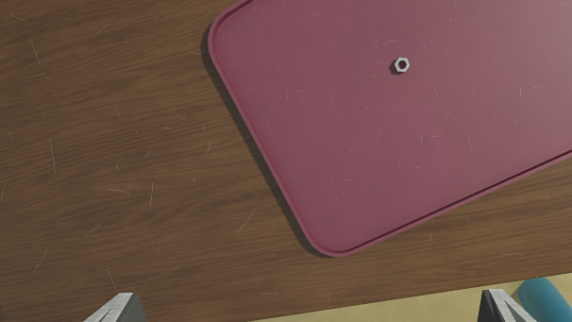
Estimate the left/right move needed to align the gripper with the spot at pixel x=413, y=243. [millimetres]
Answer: 66 to the right
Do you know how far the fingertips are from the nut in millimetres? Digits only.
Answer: 255
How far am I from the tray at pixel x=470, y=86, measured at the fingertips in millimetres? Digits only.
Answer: 264
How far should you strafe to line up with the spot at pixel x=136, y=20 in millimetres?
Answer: 156 to the left
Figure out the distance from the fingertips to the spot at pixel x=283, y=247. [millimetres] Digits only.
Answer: 271
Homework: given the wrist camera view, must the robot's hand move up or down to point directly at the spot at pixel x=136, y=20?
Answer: up
